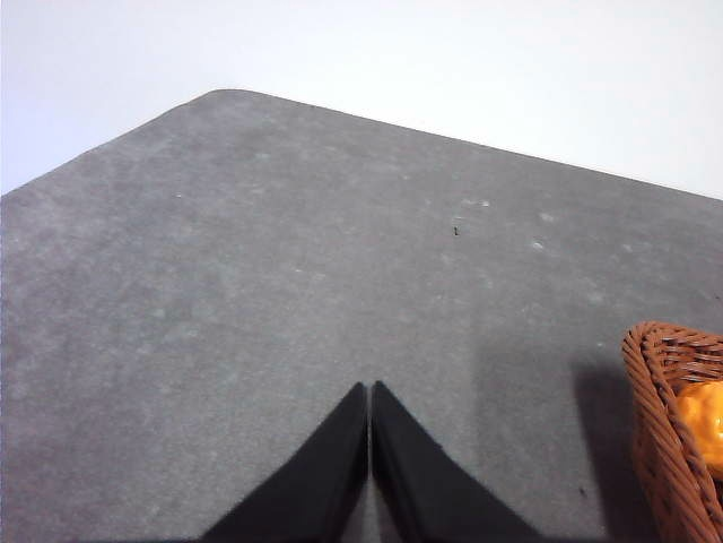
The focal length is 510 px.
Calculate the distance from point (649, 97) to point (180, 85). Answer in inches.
About 25.3 inches.
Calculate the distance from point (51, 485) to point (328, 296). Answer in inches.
About 7.6 inches.
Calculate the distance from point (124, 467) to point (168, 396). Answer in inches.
About 1.7 inches.
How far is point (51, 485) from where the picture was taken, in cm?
About 21.5 centimetres.
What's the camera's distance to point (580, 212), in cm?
About 58.3 centimetres.
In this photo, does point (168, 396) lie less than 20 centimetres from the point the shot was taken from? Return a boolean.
False
